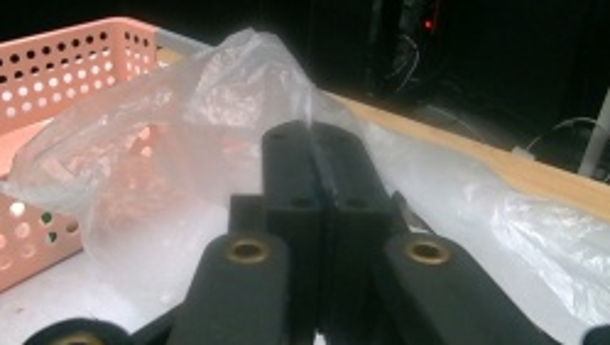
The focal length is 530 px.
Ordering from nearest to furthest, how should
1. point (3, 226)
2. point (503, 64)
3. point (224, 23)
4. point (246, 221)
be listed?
point (246, 221) → point (3, 226) → point (224, 23) → point (503, 64)

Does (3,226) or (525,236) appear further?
(525,236)

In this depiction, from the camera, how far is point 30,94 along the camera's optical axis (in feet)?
1.540

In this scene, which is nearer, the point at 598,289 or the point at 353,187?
the point at 353,187

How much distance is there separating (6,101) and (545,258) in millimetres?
449

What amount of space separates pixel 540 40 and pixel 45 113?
1.617 m

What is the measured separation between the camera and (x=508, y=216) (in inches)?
15.70

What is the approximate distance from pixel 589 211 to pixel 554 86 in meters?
1.431

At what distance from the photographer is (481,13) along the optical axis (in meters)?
1.868

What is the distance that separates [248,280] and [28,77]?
0.477 m

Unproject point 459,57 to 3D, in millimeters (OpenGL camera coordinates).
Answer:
(562, 424, -1988)

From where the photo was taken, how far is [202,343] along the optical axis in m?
0.055

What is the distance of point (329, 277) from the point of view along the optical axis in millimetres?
81

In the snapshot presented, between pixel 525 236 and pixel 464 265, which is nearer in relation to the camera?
pixel 464 265

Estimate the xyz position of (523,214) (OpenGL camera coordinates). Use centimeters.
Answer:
(15.8, -3.0, -40.3)

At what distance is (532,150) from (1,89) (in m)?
1.670

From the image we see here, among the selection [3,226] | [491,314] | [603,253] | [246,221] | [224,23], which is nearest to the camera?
[491,314]

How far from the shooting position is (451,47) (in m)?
2.005

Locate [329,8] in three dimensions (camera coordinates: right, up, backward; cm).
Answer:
(7.3, 50.6, -163.3)

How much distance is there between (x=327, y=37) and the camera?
1681 mm

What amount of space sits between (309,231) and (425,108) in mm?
1969

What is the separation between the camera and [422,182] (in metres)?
0.436

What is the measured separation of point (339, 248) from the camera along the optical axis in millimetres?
79
